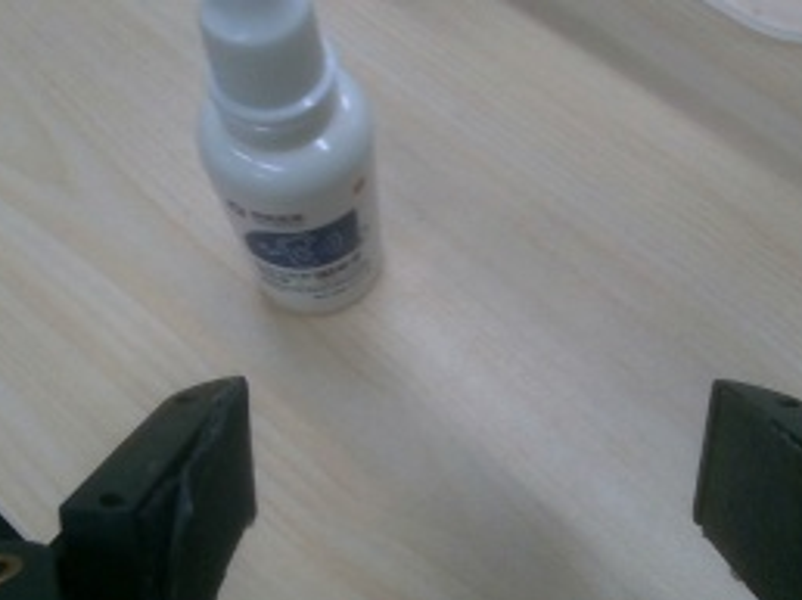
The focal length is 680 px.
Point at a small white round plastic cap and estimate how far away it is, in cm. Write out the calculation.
Location: (268, 57)
Opposite edges: (209, 62), (331, 62)
Apparent span = 331 - 209 = 122 px
Real span ~ 1.7 cm
Distance = focal length * real span / apparent span = 680 * 1.7 / 122 = 9.5 cm
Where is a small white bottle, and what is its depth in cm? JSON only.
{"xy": [287, 116], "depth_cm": 10.2}
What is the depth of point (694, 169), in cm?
16.3
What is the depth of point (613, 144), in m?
0.17
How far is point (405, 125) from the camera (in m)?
0.17
